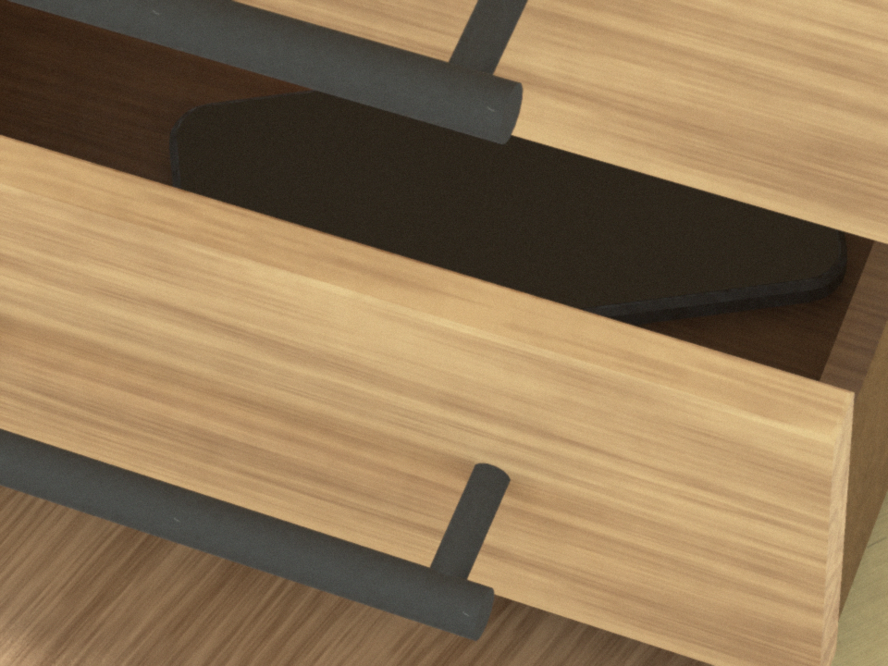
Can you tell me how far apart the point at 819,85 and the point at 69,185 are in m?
0.158

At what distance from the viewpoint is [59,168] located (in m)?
0.695

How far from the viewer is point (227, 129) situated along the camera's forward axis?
0.818 m

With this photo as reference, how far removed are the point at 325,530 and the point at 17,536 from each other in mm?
77

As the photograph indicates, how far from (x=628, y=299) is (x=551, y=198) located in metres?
0.032

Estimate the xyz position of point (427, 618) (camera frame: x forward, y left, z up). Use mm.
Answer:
(697, 3, -56)

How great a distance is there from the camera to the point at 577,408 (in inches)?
26.72

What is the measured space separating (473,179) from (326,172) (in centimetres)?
3.4

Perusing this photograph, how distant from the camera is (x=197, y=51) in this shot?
615 millimetres

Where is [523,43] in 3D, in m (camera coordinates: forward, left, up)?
(0.640, -0.014, 0.052)

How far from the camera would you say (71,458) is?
2.354 feet

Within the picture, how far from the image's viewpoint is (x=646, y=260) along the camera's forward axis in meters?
0.793

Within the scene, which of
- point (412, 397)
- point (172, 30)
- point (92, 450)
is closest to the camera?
point (172, 30)

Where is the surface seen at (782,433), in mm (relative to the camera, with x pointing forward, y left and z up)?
(657, -62, -19)

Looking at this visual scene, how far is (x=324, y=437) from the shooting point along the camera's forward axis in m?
0.730

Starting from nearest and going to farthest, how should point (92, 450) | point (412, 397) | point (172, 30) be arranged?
point (172, 30) → point (412, 397) → point (92, 450)

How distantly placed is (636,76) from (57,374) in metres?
0.175

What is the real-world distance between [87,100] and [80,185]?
0.145 m

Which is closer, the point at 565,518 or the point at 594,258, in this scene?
the point at 565,518

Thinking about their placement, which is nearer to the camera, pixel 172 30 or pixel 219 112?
pixel 172 30

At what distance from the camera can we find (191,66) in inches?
33.02

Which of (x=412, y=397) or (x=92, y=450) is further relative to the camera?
(x=92, y=450)

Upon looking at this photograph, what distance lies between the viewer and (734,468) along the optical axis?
2.214ft
